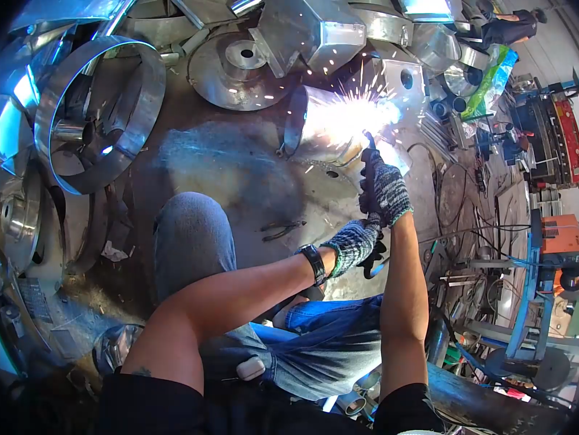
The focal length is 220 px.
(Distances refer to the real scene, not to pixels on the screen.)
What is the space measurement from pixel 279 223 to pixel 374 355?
1.787 ft

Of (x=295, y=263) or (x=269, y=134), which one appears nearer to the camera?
(x=295, y=263)

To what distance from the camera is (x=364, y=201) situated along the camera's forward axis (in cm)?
43.5

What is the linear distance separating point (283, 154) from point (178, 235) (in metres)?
0.597

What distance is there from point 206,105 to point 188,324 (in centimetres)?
75.7

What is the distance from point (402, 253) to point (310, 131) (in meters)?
0.348

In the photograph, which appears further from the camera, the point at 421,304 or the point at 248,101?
the point at 248,101

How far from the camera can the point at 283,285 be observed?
30.3 cm

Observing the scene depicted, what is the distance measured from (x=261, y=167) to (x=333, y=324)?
0.569 metres

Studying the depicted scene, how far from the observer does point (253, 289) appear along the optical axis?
0.284 m

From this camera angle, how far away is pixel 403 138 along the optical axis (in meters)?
1.040

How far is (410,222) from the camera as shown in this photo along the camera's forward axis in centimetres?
36.3

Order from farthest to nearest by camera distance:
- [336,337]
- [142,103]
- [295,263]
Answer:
[142,103] > [336,337] > [295,263]

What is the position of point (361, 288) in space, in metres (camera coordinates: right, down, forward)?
(0.325, 0.324, 0.932)

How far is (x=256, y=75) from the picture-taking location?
0.754 metres

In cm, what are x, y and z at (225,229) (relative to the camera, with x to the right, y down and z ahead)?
(-9.6, 1.8, 32.3)

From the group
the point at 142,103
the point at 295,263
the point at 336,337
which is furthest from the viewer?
the point at 142,103

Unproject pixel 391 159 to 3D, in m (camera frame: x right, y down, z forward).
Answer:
(0.279, -0.159, 0.552)

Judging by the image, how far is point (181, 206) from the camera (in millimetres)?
292

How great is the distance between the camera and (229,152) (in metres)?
0.743

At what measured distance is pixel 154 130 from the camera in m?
0.658

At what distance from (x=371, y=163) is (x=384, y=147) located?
6.90 inches

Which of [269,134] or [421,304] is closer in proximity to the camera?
[421,304]
